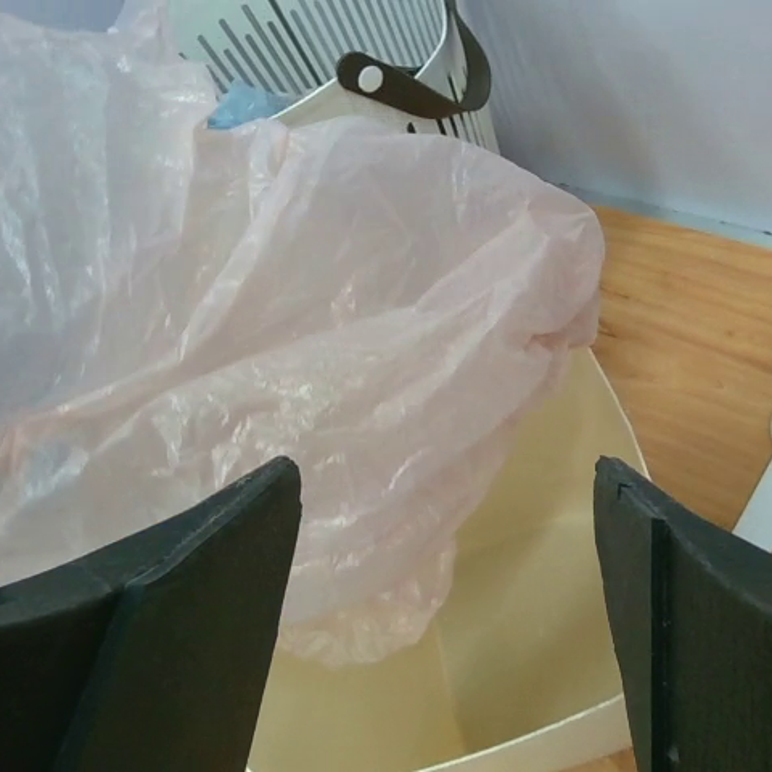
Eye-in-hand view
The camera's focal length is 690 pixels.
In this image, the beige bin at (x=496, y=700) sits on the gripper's right.
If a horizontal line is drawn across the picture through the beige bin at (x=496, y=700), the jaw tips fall above it.
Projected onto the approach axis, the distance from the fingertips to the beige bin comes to 70 millimeters.
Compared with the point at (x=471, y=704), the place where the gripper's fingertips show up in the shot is higher.
